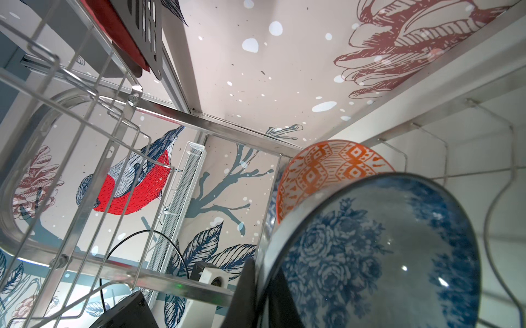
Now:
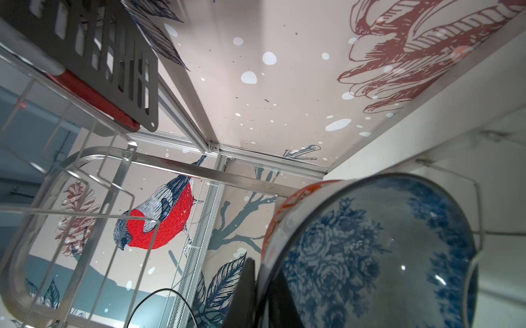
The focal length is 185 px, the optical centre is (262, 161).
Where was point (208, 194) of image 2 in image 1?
[187, 163]
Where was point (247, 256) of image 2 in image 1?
[224, 226]
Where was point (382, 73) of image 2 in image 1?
[372, 62]
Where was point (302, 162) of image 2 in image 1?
[283, 141]
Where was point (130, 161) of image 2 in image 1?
[134, 106]
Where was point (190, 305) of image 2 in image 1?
[164, 269]
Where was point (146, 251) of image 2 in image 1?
[118, 216]
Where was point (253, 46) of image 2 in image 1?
[263, 13]
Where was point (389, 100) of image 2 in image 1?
[372, 88]
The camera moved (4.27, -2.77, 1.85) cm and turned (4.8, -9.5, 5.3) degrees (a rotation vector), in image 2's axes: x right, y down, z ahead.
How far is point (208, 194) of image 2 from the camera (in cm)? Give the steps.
Match in image 1: (187, 163)
Lens distortion: small
With the camera's turn undone = (187, 163) rotated by (-4.8, 9.5, -5.3) degrees = (222, 183)
Disparity in x = 222 - 208 = 14 px
Pixels from centre = 222 - 262 = -40 px
Depth = (focal length × move right - pixels from centre × move ahead) / disparity = (185 × 4.27 - (-40) × 1.85) / 14 = (789.95 - (-74)) / 14 = 863.95 / 14 = 61.7 cm
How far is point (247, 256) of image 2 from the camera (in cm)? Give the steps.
Match in image 1: (224, 226)
Lens distortion: small, but non-square pixels can throw off triangulation
Depth ≈ 59.6 cm
